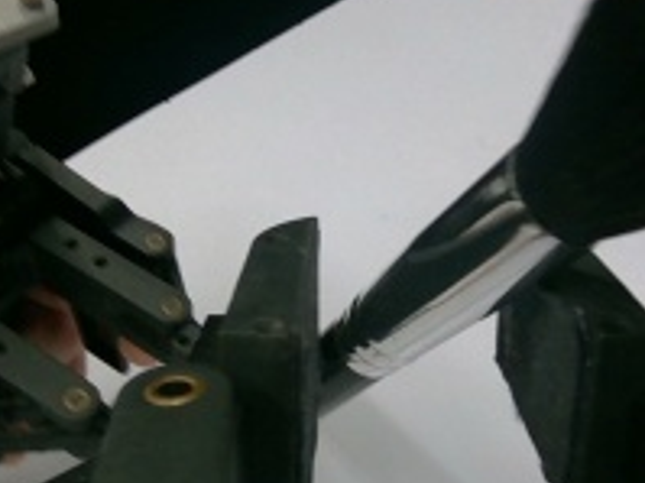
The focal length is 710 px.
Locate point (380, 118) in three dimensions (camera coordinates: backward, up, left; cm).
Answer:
(-41.7, 7.3, -3.5)

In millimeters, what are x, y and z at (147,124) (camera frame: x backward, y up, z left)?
(-511, 84, 125)

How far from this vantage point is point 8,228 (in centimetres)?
18.7

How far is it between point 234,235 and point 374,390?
13.9 cm

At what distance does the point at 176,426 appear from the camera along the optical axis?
62 millimetres

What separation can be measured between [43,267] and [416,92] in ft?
0.936

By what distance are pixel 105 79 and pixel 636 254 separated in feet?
2.674

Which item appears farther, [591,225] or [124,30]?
[124,30]

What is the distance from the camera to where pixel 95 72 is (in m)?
0.932

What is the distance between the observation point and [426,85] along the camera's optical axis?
0.429 m

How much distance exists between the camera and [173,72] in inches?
39.26

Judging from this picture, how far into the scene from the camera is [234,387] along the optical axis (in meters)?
0.073

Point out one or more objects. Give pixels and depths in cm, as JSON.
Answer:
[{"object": "brush", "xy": [575, 192], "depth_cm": 5.6}]

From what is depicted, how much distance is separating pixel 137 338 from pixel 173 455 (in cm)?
13.1

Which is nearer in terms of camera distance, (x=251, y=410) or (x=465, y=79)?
(x=251, y=410)

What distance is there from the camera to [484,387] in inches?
9.99

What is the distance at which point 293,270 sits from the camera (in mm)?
85

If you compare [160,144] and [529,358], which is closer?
[529,358]
